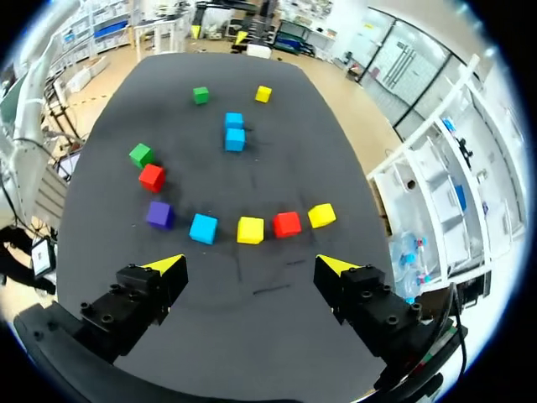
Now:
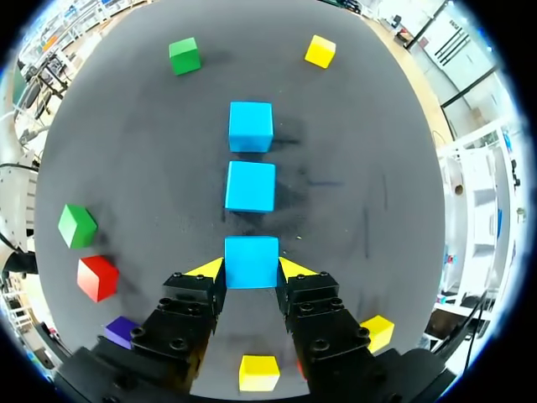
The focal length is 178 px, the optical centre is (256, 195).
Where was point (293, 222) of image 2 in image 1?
[253, 155]
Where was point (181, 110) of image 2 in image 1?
[202, 118]
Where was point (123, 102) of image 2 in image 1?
[168, 112]
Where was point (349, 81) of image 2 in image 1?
[279, 107]
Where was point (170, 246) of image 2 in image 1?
[199, 163]
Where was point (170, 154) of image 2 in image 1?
[199, 132]
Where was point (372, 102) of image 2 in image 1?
[291, 115]
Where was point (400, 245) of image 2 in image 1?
[318, 173]
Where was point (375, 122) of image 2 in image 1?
[292, 123]
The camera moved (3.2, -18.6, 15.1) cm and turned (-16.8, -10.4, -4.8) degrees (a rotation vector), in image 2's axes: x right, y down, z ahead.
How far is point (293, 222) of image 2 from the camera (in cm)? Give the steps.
Match in image 1: (253, 155)
Lens distortion: small
Corrected for the turn = (253, 155) rotated by (16.8, 10.4, 4.8) degrees = (294, 94)
Shift in y = 94 - 222 = -128 px
Pixels from centre = 94 - 195 = -101 px
Depth = (focal length · move down - pixels from centre · move ahead) / shift = (178 · (-18.6) - (-101) · 15.1) / (-128) = (-3310.8 - (-1525.1)) / (-128) = -1785.7 / (-128) = 14.0 cm
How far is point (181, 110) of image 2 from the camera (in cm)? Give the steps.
Match in image 1: (202, 118)
Lens distortion: too large to triangulate
Depth by eye ≈ 14.4 cm
